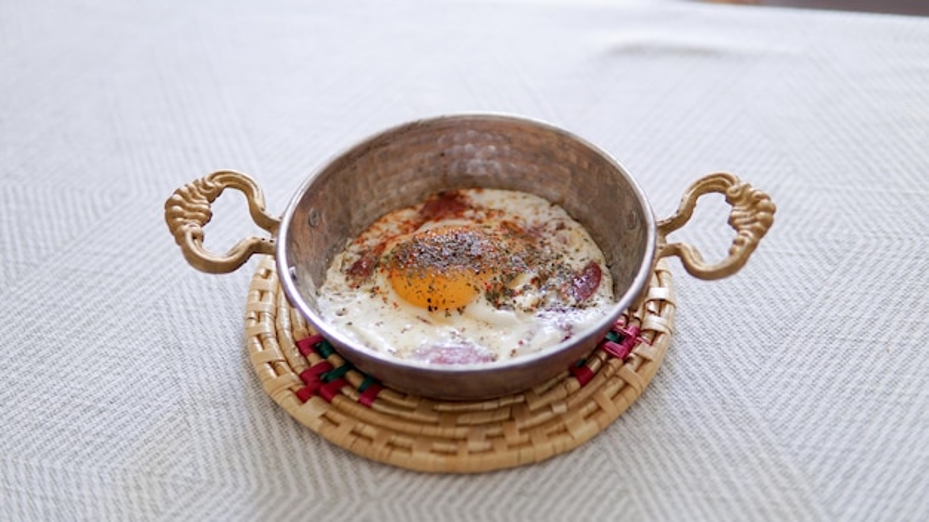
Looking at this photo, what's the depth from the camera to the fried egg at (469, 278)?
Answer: Approx. 59.0 cm
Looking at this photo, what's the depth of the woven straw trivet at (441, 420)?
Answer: Approx. 55.6 cm
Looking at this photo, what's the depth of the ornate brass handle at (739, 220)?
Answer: Approx. 55.9 cm
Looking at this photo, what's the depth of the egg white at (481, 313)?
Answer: Approx. 58.5 cm
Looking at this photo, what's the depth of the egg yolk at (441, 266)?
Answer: Approx. 59.2 cm
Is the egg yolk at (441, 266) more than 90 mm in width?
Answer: Nope
